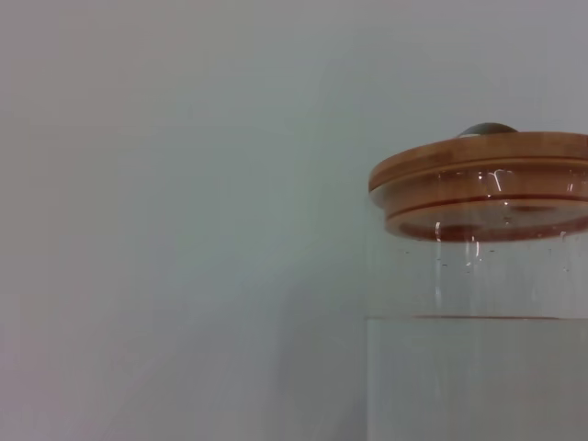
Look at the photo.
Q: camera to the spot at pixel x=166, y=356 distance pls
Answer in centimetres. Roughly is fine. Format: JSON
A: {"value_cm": 42}
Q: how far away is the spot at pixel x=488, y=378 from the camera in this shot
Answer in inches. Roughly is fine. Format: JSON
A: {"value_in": 11}
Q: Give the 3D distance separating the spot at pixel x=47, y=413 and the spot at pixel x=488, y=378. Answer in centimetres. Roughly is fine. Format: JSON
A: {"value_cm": 31}
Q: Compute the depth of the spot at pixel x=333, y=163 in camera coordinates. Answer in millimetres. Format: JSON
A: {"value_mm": 459}
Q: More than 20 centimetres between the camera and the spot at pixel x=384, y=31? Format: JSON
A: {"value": true}
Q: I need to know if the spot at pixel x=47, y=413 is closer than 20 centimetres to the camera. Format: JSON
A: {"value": false}
